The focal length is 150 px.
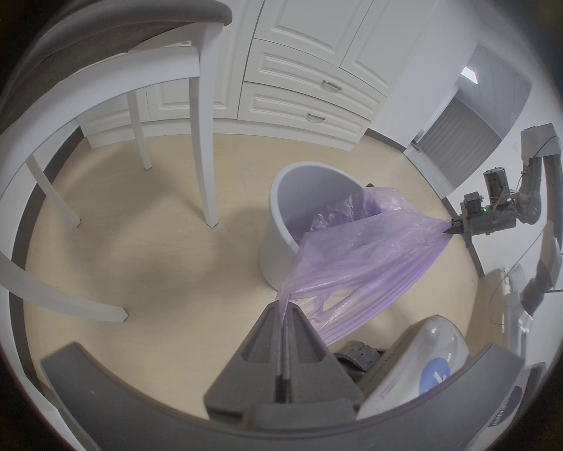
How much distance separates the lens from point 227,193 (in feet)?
1.559

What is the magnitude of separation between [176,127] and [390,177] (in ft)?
4.669

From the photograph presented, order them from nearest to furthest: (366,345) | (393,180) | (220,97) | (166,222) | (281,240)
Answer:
(281,240), (366,345), (166,222), (220,97), (393,180)

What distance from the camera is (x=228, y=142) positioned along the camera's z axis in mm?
635

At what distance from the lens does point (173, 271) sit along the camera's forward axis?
0.308 metres

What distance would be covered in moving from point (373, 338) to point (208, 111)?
25.45 inches

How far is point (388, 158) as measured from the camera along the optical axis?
50.85 inches

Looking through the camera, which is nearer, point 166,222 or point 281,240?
point 281,240

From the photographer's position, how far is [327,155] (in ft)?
2.688

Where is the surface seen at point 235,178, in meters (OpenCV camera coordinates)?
(-0.163, -0.170, 0.520)

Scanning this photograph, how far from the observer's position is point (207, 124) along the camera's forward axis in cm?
18.1

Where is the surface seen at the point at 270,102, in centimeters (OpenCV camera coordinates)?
(-4.6, -56.3, 57.7)

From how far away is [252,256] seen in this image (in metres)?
0.388

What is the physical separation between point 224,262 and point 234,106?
0.650 m

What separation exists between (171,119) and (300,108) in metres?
0.609

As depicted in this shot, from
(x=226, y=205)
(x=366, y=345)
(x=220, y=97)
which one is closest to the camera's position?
(x=366, y=345)

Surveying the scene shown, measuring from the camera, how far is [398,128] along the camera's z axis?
1425mm

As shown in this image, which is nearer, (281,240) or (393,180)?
(281,240)

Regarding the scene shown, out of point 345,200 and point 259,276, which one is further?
point 259,276

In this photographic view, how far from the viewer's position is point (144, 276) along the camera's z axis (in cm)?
27.5

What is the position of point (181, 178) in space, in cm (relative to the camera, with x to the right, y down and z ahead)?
(-34.1, -16.2, 45.2)

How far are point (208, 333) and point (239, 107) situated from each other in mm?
817

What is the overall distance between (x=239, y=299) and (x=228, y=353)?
126 mm
